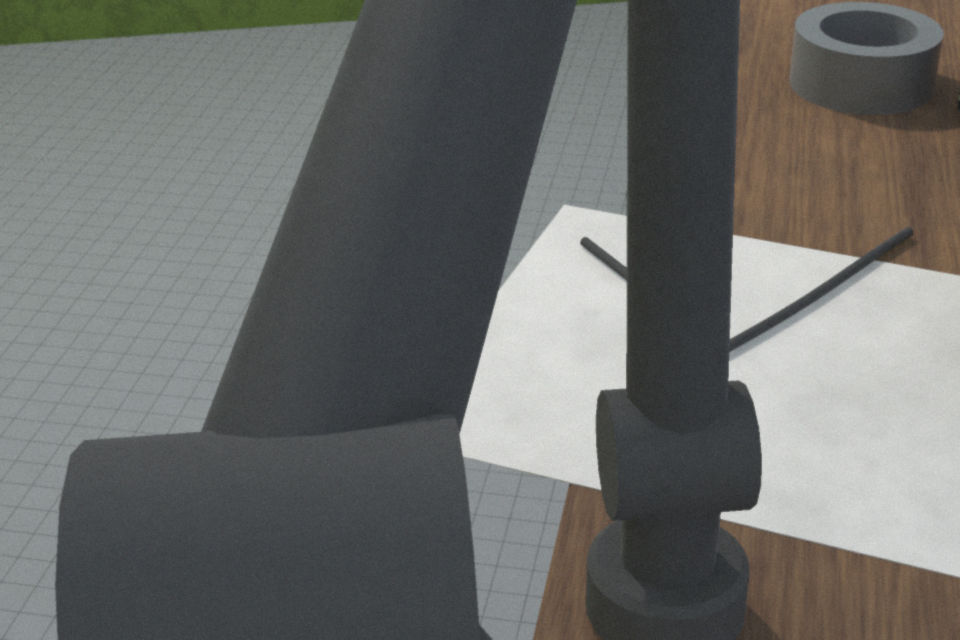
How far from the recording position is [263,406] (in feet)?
0.806

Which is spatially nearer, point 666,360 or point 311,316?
point 311,316

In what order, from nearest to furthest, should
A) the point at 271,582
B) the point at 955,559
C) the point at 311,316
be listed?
the point at 271,582 → the point at 311,316 → the point at 955,559

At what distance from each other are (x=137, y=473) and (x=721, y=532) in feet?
1.659

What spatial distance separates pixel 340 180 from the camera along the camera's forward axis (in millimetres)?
273

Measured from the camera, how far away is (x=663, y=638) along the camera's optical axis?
0.669 m

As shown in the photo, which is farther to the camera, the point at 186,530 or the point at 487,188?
the point at 487,188

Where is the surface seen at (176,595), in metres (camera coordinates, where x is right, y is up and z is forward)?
(-0.044, -0.040, 0.221)

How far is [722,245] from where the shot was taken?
60.7 centimetres

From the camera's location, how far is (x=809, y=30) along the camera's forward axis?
1186mm

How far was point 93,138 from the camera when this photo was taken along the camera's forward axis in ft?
10.013

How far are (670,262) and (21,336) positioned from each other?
2.006 m

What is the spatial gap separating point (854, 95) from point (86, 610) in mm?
1025

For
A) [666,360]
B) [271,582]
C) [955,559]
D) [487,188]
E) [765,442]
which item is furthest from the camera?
[765,442]

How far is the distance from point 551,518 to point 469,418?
4.003ft

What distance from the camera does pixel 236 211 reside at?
278.2 cm

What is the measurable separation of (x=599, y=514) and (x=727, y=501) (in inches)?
5.41

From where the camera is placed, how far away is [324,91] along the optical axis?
323.0cm

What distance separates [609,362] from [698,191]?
30.2 cm

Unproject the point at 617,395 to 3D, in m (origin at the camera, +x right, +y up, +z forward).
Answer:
(0.059, -0.032, 0.646)

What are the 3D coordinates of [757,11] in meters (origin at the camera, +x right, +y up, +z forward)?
(0.248, 0.276, 1.352)

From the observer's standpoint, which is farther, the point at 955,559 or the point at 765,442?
the point at 765,442

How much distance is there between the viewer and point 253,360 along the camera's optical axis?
0.835 feet
